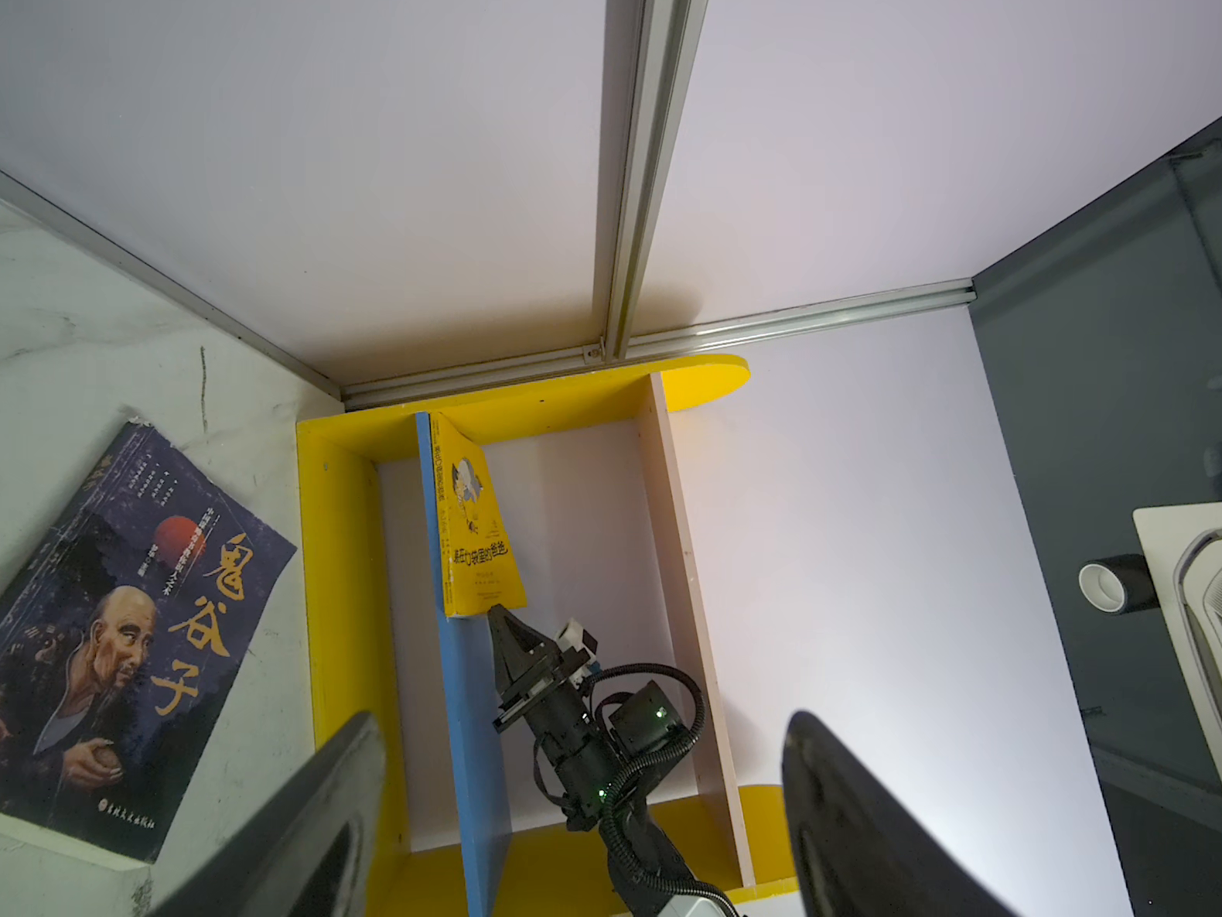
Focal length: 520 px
Does the dark book at (x=63, y=725) appear somewhere other than right of the photo's centre?
yes

Using column numbers that increase to the right, is the column of the dark book at (x=63, y=725) the bigger number compared with the yellow book at (x=476, y=566)?
no

